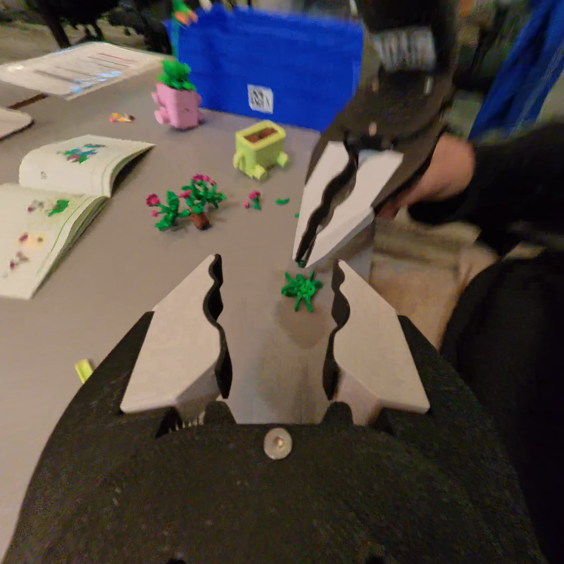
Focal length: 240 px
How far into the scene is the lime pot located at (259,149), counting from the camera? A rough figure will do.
Its depth is about 12 in.
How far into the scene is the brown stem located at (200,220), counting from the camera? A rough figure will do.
Its depth is about 10 in.
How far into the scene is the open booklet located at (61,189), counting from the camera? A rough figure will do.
Its depth is about 11 in.
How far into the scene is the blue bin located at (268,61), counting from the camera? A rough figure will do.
Its depth is about 14 in.
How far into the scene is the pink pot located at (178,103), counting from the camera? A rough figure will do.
Its depth is about 14 in.
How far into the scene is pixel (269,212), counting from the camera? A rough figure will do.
Its depth is about 11 in.
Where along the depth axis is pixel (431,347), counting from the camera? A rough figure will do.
It's 3 in away.
